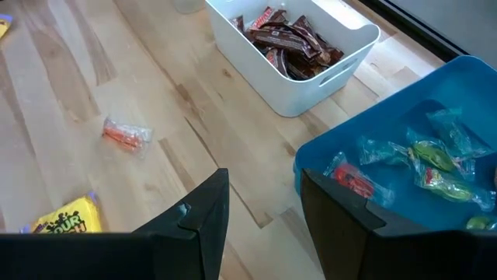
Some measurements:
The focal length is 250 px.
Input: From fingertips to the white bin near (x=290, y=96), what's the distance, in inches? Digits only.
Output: 7.2
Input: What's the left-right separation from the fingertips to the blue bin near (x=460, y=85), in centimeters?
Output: right by 25.0
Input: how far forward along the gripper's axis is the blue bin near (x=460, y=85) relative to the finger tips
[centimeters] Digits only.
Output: 21.5
